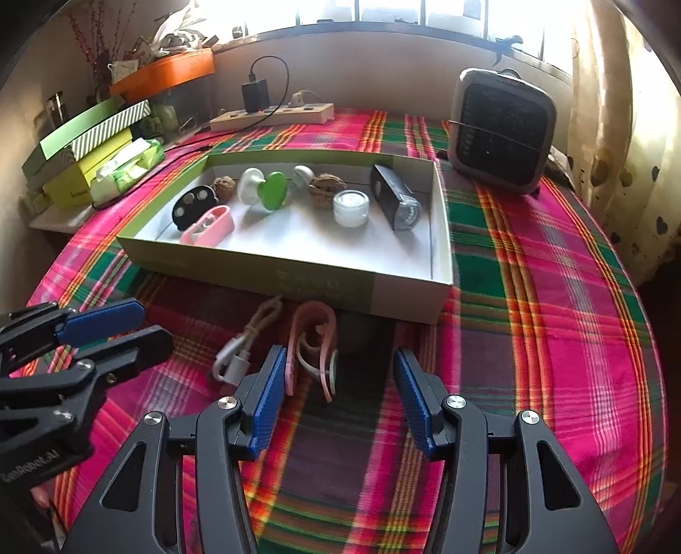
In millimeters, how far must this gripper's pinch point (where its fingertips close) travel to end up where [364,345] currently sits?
15

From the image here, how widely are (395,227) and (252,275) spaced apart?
10.8 cm

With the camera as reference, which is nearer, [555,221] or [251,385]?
[251,385]

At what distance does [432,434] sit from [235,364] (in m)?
0.094

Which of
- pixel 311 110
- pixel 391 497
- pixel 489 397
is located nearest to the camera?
pixel 391 497

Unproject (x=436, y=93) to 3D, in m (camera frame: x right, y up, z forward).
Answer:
(0.205, 0.403, 0.414)

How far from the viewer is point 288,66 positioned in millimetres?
436

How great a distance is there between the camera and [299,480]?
9.2 cm

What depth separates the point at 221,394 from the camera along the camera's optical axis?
11.8cm

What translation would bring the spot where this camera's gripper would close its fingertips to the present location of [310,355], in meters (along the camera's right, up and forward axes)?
(-0.016, 0.001, 0.001)

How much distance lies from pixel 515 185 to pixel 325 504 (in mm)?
316

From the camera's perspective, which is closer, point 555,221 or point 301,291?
point 301,291

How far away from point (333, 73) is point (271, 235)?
1.609 ft

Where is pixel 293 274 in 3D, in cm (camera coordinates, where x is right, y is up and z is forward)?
(-2.3, 0.5, 13.2)

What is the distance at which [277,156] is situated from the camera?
0.753ft

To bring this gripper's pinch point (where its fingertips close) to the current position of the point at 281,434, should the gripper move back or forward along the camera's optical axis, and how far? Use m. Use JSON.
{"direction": "back", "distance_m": 0.023}

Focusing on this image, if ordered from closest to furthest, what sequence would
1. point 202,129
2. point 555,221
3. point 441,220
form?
point 441,220 → point 555,221 → point 202,129

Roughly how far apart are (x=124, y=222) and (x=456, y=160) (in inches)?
15.74

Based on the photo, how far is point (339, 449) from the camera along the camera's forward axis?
102 mm

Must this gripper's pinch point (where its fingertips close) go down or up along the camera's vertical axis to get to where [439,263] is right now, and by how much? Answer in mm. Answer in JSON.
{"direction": "up", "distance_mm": 49}

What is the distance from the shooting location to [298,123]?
1.304ft

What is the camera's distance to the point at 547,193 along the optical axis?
0.257 m

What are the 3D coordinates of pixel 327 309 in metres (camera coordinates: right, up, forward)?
(-0.006, -0.013, 0.136)

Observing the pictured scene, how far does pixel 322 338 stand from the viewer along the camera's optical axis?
13.3cm

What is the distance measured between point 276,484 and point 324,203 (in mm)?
192

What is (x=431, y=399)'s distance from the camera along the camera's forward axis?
0.259 ft
